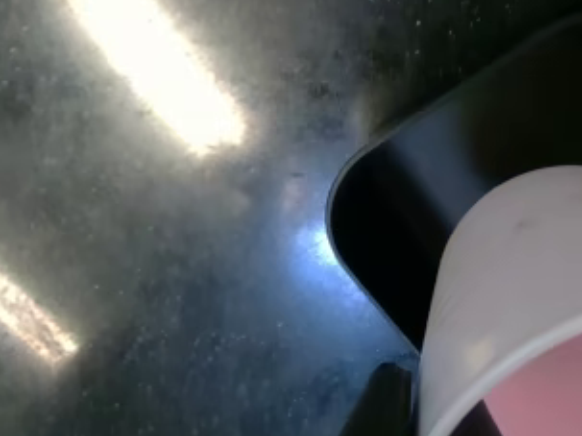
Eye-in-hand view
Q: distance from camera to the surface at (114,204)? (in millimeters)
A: I'd estimate 194 millimeters.
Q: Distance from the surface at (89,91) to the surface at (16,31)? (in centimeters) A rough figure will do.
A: ~2 centimeters
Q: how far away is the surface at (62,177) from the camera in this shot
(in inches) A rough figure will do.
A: 8 inches.
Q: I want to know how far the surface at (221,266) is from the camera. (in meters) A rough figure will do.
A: Approximately 0.20 meters.
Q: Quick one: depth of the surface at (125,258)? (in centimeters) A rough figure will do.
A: About 20 centimeters.
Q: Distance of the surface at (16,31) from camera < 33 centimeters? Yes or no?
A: Yes
